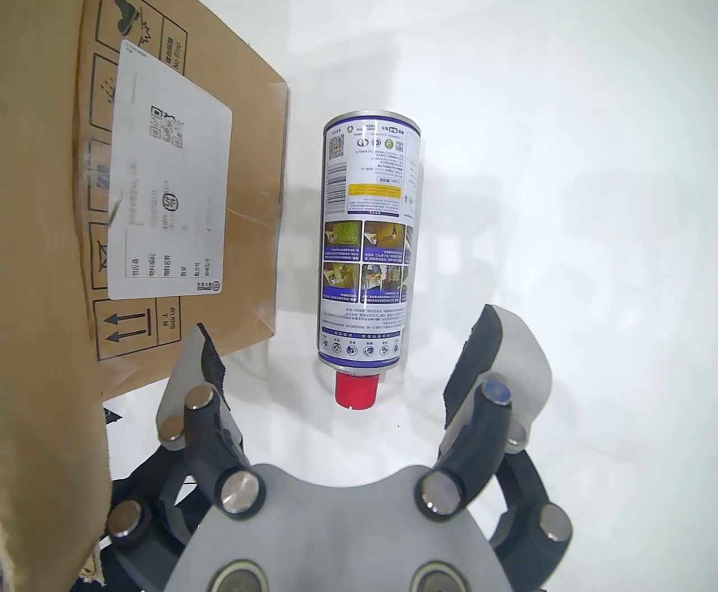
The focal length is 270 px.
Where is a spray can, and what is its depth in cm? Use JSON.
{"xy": [370, 181], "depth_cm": 16.0}
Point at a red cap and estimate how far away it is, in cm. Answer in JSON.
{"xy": [352, 391], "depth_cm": 20.5}
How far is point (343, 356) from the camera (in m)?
0.185
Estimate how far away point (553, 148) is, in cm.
17.4
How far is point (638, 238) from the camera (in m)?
0.162
